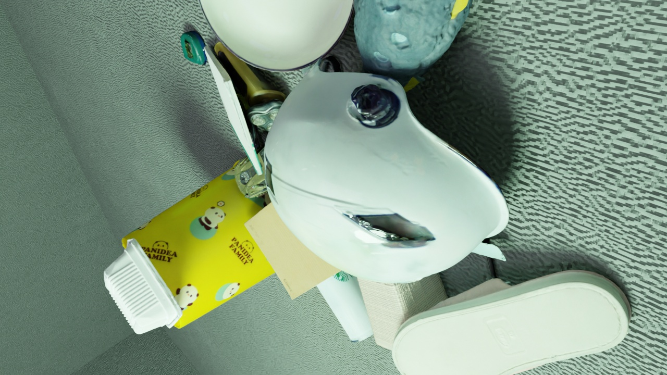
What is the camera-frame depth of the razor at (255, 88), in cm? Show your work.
Edges: (213, 48), (282, 104)
True size across the view ≈ 13.0 cm
Size in the image = √((282 − 213)² + (104 − 48)²) = 89 px
Focal length ≈ 480 px
Depth = focal length × true size / size in the image = 480 × 13.0 / 89 = 70.1 cm
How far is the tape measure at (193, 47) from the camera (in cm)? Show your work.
Edges: (194, 30), (194, 63)
True size across the view ≈ 5.6 cm
Size in the image = 63 − 30 = 33 px
Depth = focal length × true size / size in the image = 480 × 5.6 / 33 = 81.5 cm
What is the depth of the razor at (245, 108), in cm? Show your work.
Edges: (232, 67), (262, 149)
True size across the view ≈ 14.4 cm
Size in the image = √((262 − 232)² + (149 − 67)²) = 87 px
Depth = focal length × true size / size in the image = 480 × 14.4 / 87 = 79.4 cm
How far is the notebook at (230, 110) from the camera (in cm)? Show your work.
Edges: (210, 48), (256, 173)
True size across the view ≈ 20.8 cm
Size in the image = √((256 − 210)² + (173 − 48)²) = 133 px
Depth = focal length × true size / size in the image = 480 × 20.8 / 133 = 75.1 cm
